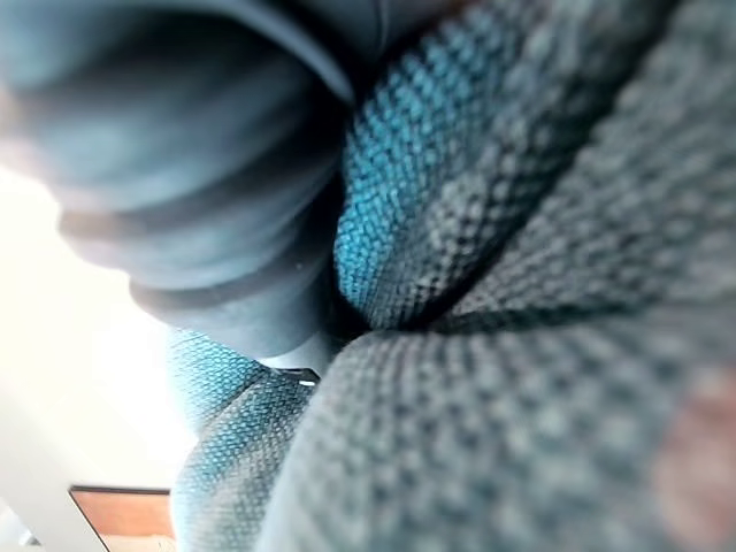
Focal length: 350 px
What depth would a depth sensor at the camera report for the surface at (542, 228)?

5 cm

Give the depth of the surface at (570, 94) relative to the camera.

4 cm

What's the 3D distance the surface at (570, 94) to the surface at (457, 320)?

4 cm

